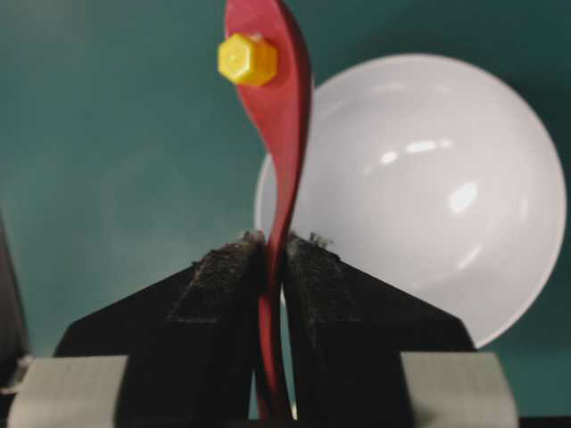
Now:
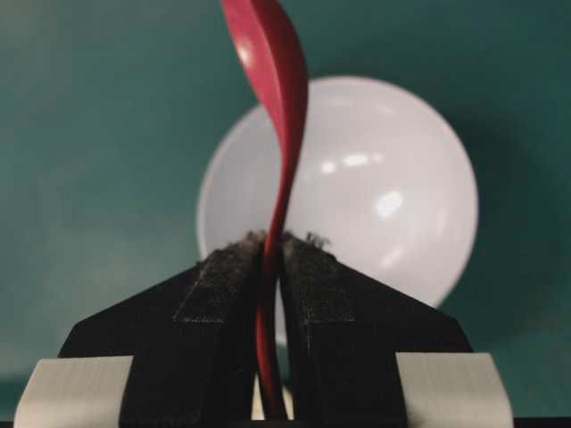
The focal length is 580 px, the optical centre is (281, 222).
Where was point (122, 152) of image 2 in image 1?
[172, 155]
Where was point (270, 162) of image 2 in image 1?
[326, 158]
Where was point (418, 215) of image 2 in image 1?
[497, 203]
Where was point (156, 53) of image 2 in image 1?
[196, 46]
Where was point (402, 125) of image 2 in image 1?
[471, 105]
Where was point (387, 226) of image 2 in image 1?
[461, 217]
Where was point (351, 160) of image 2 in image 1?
[415, 147]
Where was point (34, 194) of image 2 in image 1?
[90, 205]
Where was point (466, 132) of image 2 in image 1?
[545, 101]
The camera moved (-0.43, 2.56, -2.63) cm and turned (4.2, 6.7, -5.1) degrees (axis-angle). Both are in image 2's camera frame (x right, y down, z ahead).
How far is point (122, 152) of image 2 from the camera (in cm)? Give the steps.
In image 1: (172, 155)
Lens distortion: small
Without the rotation = (172, 155) rotated by (-4.2, -6.7, 5.1) degrees = (106, 184)
Shift in y = 184 - 152 = 32 px
Pixels from centre = 184 - 222 = -38 px
Depth = (focal length * move down - pixels from centre * move ahead) / shift = (580 * 2.56 - (-38) * (-2.63)) / 32 = (1484.8 - 99.94) / 32 = 1384.86 / 32 = 43.3 cm
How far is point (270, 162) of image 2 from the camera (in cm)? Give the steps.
In image 1: (326, 158)
Lens distortion: small
Without the rotation = (326, 158) rotated by (-4.2, -6.7, 5.1) degrees = (262, 202)
Shift in y = 202 - 162 = 40 px
Pixels from centre = 202 - 222 = -20 px
Depth = (focal length * move down - pixels from centre * move ahead) / shift = (580 * 2.56 - (-20) * (-2.63)) / 40 = (1484.8 - 52.6) / 40 = 1432.2 / 40 = 35.8 cm
